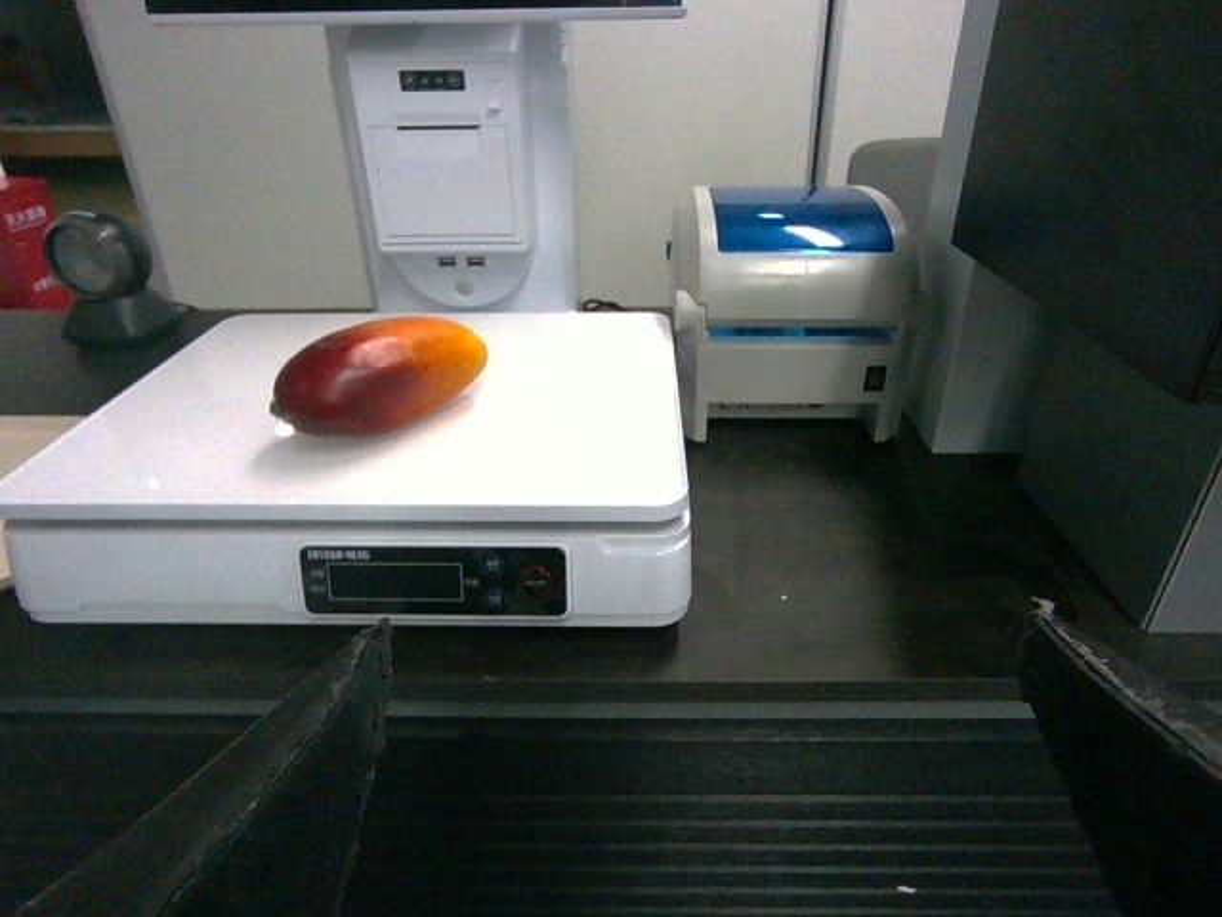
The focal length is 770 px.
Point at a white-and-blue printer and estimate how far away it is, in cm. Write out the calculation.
Pixel: (795, 277)
Edge pixels: (674, 313), (907, 313)
Size in the image = 907 - 674 = 233 px
True size ~ 16.9 cm
Distance from the camera = focal length * true size / size in the image = 770 * 16.9 / 233 = 55.8 cm
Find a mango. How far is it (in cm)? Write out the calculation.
Pixel: (379, 373)
Edge pixels: (272, 411), (482, 341)
Size in the image = sqrt((482 - 272)**2 + (411 - 341)**2) = 221 px
True size ~ 12.1 cm
Distance from the camera = focal length * true size / size in the image = 770 * 12.1 / 221 = 42.2 cm
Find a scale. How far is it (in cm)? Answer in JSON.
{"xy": [312, 535], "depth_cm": 37.6}
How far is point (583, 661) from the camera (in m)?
0.400
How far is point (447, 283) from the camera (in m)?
0.669
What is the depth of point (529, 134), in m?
0.599
